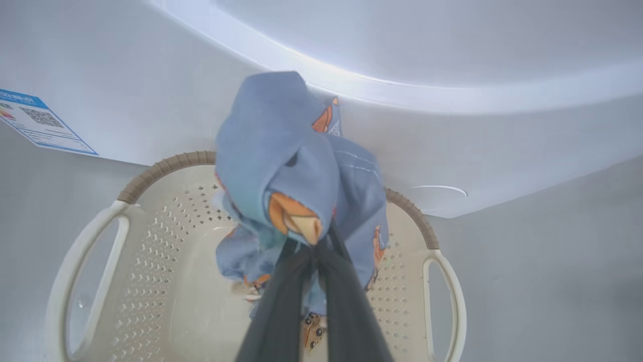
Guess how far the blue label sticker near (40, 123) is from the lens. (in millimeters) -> around 217 millimeters
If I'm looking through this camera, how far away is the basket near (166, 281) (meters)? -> around 0.271 meters
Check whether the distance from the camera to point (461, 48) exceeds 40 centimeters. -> no
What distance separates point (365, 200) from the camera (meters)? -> around 0.106 meters
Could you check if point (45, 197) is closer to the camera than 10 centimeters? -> no
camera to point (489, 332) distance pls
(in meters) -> around 0.390 meters
